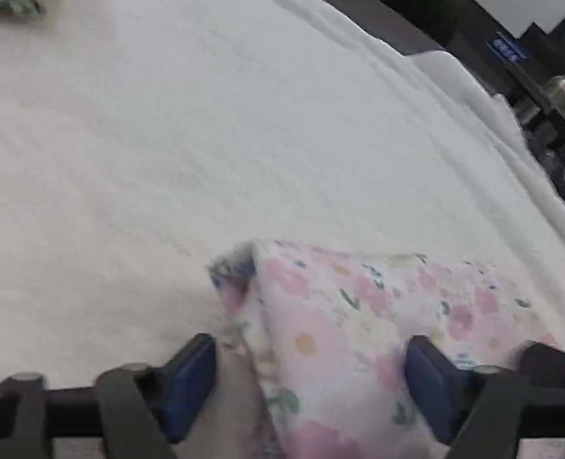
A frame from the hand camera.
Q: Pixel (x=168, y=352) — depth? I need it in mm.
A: Pixel (x=168, y=352) sits about 157 millimeters away.
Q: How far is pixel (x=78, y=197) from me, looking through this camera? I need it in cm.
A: I'd estimate 17.3 centimeters.
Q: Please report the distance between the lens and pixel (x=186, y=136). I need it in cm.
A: I'd estimate 24.0 centimeters.
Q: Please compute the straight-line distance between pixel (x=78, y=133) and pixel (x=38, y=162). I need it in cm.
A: About 2.9 centimeters apart.
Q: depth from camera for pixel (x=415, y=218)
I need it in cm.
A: Approximately 34.8 centimeters.
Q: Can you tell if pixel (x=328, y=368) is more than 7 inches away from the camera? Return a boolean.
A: False
